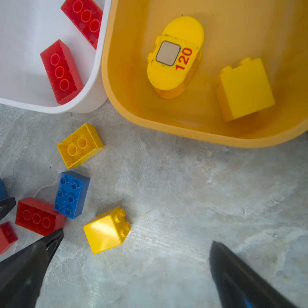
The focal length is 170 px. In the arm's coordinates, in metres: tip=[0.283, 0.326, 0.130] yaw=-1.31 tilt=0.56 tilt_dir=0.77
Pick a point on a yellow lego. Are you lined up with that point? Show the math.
Yellow lego: pixel (244, 89)
Where the gripper would land: (155, 201)
Offset right in the picture ≈ 0.081 m
Offset up in the picture ≈ 0.102 m
Picture right, in the arm's axes = (cos(yaw), sin(yaw)) = (cos(-1.31), sin(-1.31)) = (0.258, -0.966)
Picture up, in the arm's axes = (-sin(yaw), cos(yaw)) = (0.966, 0.258)
Move = offset right × picture right + offset up × picture up = 0.081 × (0.258, -0.966) + 0.102 × (0.966, 0.258) = (0.119, -0.052) m
Goal = tip + move = (0.283, 0.326) + (0.119, -0.052) = (0.402, 0.274) m
Distance to move = √(0.119² + (-0.052)²) = 0.130 m
Lined up (within 0.02 m)? 0.130 ≥ 0.02, so no
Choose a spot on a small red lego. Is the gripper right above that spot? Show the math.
Small red lego: pixel (1, 238)
Where the gripper would land: (155, 201)
Offset right in the picture ≈ -0.225 m
Offset up in the picture ≈ -0.062 m
Picture right, in the arm's axes = (cos(yaw), sin(yaw)) = (cos(-1.31), sin(-1.31)) = (0.258, -0.966)
Picture up, in the arm's axes = (-sin(yaw), cos(yaw)) = (0.966, 0.258)
Move = offset right × picture right + offset up × picture up = -0.225 × (0.258, -0.966) + (-0.062) × (0.966, 0.258) = (-0.118, 0.201) m
Goal = tip + move = (0.283, 0.326) + (-0.118, 0.201) = (0.165, 0.527) m
Distance to move = √((-0.118)² + 0.201²) = 0.233 m
Lined up (within 0.02 m)? 0.233 ≥ 0.02, so no
